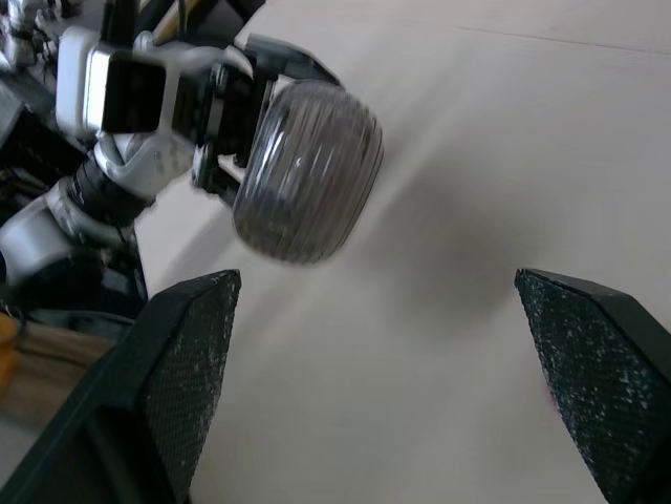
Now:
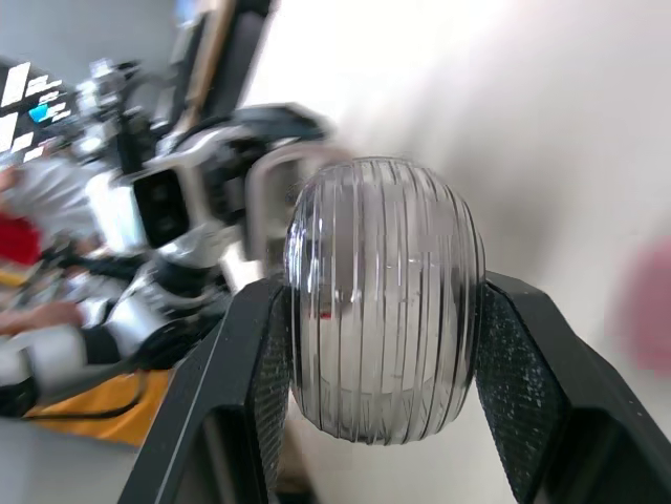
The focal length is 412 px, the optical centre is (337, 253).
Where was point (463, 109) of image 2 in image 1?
[452, 159]
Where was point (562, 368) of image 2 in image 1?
on the gripper
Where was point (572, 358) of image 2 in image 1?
on the gripper
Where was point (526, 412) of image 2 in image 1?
on the gripper
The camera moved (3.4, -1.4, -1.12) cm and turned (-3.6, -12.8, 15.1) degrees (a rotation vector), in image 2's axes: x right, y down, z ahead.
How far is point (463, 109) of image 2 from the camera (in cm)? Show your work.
Match in image 1: (452, 159)
Lens distortion: small
With the camera's turn undone = (452, 159) rotated by (3.6, 12.8, -15.1) degrees = (525, 79)
Disparity in x = 525 − 463 = 62 px
Pixels from centre = 525 − 337 = 188 px
Depth = (focal length × move right − pixels from centre × move ahead) / disparity = (412 × 3.4 − 188 × (-1.12)) / 62 = (1400.8 − (-210.56)) / 62 = 1611.36 / 62 = 26.0 cm
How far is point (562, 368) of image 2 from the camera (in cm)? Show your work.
Match in image 1: it moves with the camera, so can't triangulate
Depth by eye ≈ 6.1 cm
